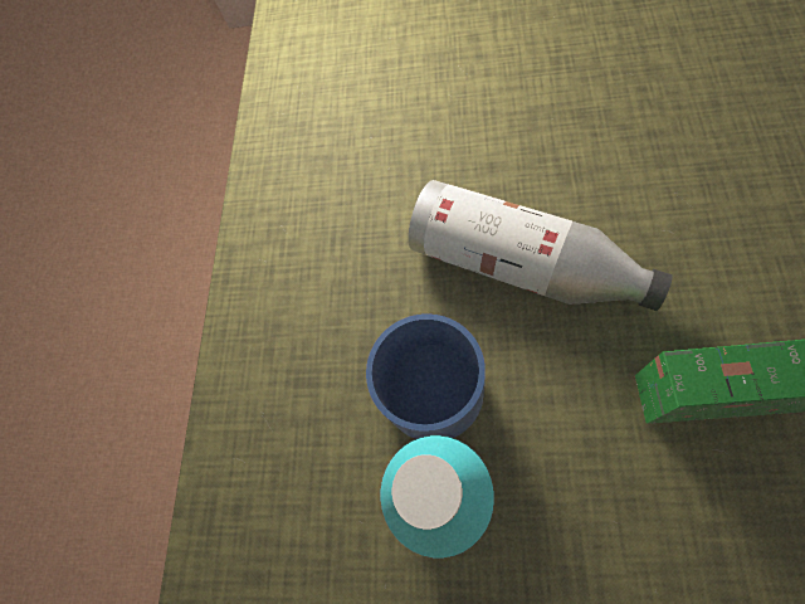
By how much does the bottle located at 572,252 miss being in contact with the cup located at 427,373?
6 cm

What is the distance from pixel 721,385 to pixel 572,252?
13 cm

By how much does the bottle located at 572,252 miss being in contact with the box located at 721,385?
4 cm

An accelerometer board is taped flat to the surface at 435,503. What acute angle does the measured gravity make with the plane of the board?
90 deg

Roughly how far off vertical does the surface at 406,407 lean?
90 deg

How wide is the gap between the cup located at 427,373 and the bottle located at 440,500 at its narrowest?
1 cm

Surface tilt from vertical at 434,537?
26 deg

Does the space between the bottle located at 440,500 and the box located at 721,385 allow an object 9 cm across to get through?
yes

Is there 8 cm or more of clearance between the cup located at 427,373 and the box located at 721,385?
yes

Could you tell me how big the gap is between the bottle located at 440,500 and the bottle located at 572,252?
14 cm

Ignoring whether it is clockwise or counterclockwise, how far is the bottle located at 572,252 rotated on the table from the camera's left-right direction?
25 deg

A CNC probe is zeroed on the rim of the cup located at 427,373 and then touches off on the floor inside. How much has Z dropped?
6 cm

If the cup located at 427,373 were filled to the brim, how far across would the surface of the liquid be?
8 cm

